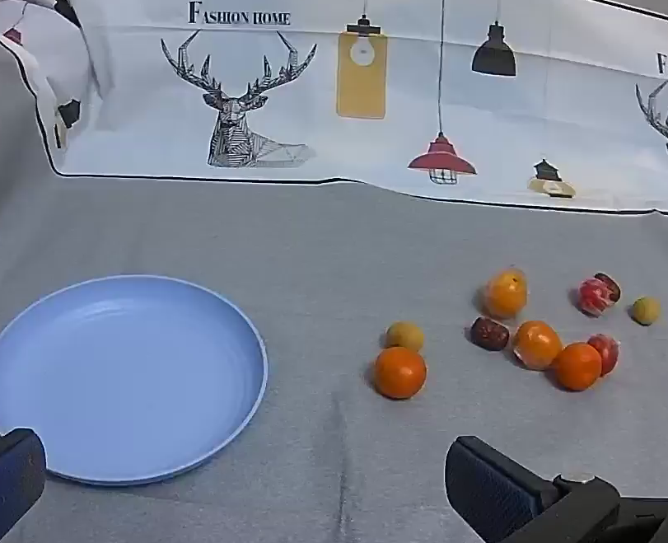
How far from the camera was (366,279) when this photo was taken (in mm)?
548

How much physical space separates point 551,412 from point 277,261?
27.3cm

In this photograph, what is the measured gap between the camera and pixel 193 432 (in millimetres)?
385

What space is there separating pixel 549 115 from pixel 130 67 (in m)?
0.532

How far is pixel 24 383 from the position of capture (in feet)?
1.287

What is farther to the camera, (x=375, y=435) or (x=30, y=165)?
(x=30, y=165)

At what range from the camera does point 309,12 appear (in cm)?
72.2

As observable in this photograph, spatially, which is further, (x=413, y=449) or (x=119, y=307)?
(x=119, y=307)

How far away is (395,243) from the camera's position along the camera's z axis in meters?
0.597

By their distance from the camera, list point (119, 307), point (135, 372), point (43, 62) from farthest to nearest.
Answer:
1. point (43, 62)
2. point (119, 307)
3. point (135, 372)

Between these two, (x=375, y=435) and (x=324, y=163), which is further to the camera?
(x=324, y=163)

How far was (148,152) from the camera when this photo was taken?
0.697 m

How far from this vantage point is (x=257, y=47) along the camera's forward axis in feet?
2.404

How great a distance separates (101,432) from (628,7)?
30.80 inches

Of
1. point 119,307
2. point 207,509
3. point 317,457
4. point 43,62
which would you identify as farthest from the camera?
point 43,62

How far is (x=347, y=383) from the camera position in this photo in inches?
17.52

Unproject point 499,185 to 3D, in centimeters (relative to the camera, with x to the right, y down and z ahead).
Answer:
(19.6, -10.0, 70.4)

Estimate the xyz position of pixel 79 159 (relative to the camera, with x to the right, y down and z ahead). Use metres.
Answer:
(-0.297, -0.135, 0.675)

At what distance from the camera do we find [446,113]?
74.5 cm

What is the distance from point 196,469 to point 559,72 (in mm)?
646

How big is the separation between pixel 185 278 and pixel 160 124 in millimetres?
284

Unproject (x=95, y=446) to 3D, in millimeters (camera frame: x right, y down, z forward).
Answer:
(-152, 113, 365)

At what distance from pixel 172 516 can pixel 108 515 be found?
0.039 m
